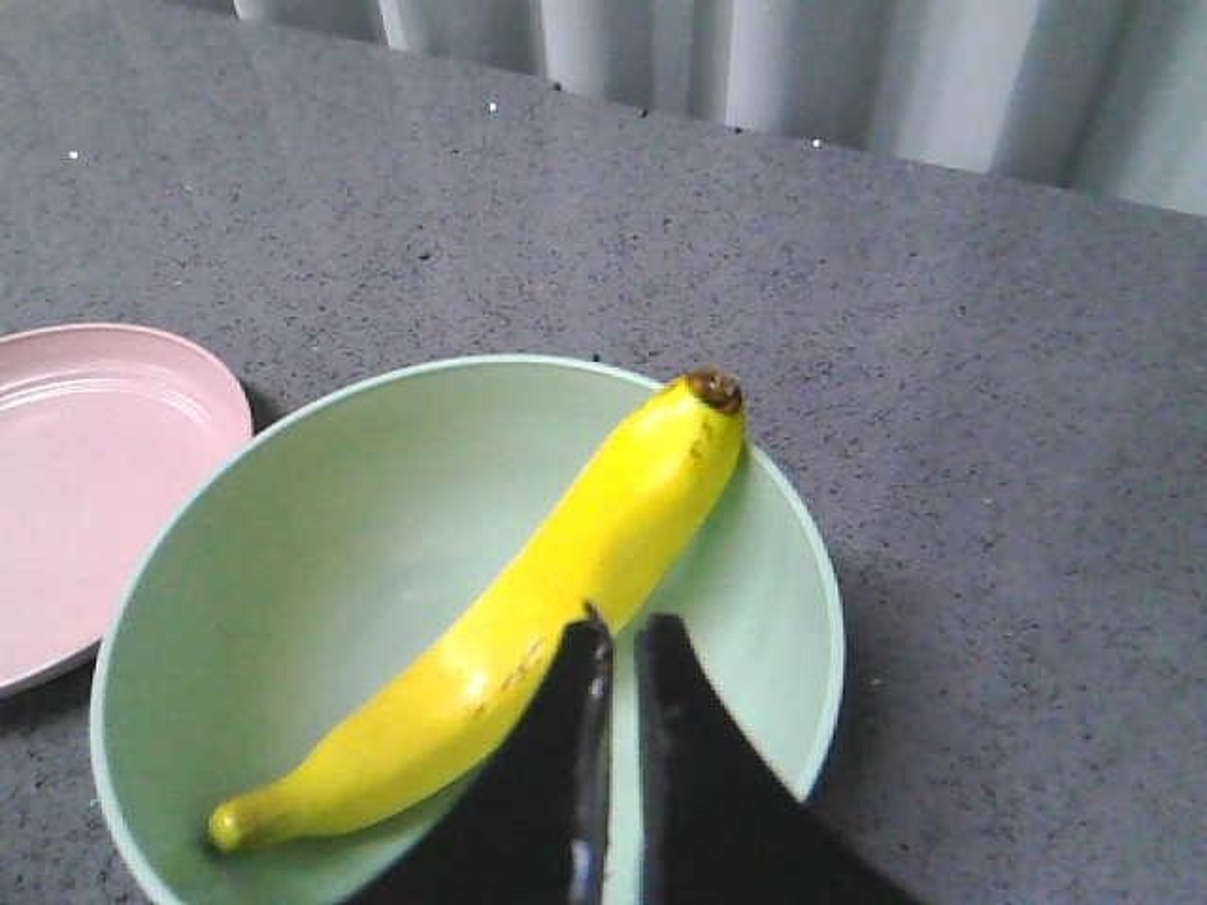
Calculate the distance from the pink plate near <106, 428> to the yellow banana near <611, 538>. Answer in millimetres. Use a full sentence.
The 3D distance between the pink plate near <106, 428> and the yellow banana near <611, 538> comes to 275 mm.
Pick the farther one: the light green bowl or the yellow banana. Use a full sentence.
Comparing the yellow banana and the light green bowl, the more distant object is the light green bowl.
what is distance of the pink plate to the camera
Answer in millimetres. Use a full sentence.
The pink plate has a depth from the camera of 424 mm.
